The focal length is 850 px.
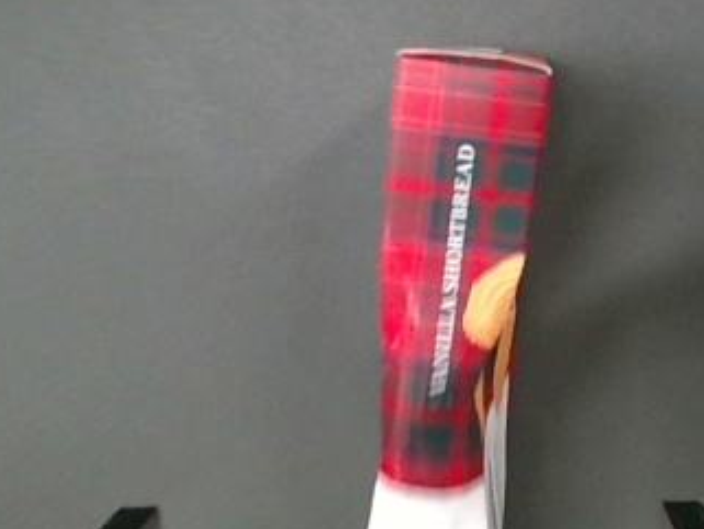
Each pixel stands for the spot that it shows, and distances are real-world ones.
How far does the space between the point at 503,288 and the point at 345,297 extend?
0.383ft

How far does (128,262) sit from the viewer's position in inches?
13.75

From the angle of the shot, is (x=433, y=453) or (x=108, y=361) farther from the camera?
(x=108, y=361)

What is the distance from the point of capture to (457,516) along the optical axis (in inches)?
9.59

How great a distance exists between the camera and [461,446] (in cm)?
24.0

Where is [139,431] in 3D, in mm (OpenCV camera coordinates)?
(-86, 68, 365)

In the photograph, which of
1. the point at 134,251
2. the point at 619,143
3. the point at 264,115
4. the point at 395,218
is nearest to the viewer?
the point at 395,218

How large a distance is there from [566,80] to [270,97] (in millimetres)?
111

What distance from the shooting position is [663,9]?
29.2 centimetres

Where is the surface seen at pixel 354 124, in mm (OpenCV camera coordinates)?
(1, -53, 321)

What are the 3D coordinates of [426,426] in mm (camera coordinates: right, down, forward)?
(21, 45, 238)

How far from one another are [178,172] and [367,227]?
75 millimetres

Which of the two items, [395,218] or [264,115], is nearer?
[395,218]

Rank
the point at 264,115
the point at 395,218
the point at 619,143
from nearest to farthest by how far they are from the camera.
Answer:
the point at 395,218 < the point at 619,143 < the point at 264,115

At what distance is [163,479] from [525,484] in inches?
5.88

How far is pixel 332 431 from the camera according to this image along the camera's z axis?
35.1cm

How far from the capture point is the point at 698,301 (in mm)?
315

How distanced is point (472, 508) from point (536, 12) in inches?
6.86

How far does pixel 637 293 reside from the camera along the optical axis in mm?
318

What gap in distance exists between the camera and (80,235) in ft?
1.148

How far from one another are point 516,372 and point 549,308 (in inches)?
1.13

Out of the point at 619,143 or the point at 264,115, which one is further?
the point at 264,115

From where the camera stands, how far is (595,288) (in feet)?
1.051
